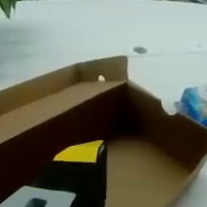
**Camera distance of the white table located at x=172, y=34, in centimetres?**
65.2 centimetres.

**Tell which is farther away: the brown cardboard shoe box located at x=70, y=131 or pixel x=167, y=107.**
Pixel x=167, y=107.

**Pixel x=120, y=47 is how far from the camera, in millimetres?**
564 millimetres.

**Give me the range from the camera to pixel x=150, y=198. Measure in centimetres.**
24.6 centimetres.

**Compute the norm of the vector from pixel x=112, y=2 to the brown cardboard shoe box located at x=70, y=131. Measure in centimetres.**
84.0 centimetres.

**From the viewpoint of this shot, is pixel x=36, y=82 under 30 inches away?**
Yep.

